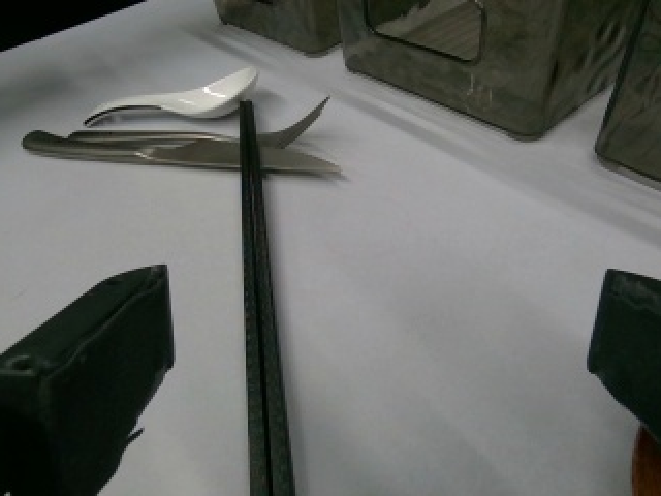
Question: How far does the spot at pixel (240,302) sit from the white spoon at pixel (180,100), in centimeters?
Answer: roughly 17.2 cm

Question: Which of the two, the spot at pixel (263,79) or the spot at pixel (412,96), is further from the camera?
Answer: the spot at pixel (263,79)

Question: From this vantage point, how far off is the white spoon at pixel (180,100), in centimeters?
Answer: roughly 29.3 cm

